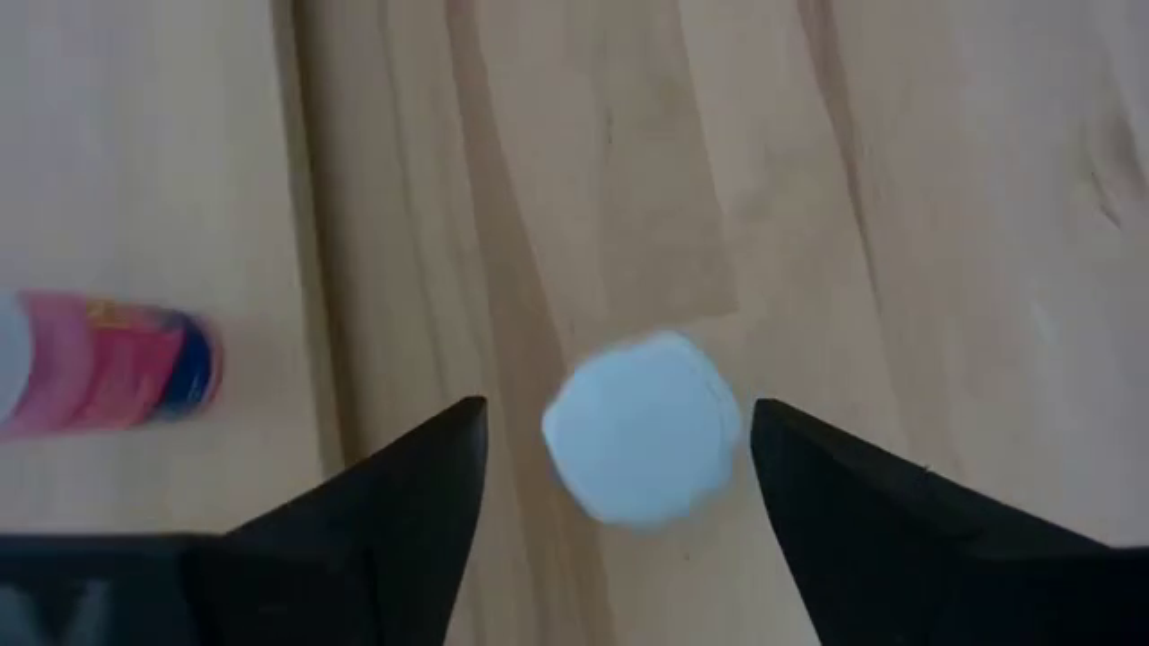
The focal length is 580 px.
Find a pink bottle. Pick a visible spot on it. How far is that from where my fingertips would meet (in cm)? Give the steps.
Where the fingertips would meet: pixel (632, 430), depth ≈ 11.0 cm
Pink bottle: pixel (110, 365), depth ≈ 15.7 cm
Forward = object depth − fingertip depth = 15.7 − 11.0 = 4.7 cm
Right of the fingertips ≈ -13.8 cm
Down from the fingertips ≈ -0.9 cm
Straight-line distance = √(forward² + right² + down²) = √(4.7² + (-13.8)² + (-0.9)²) = 14.6 cm
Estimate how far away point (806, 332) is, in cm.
20.5
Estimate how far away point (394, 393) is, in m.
0.225
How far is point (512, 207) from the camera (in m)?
0.225
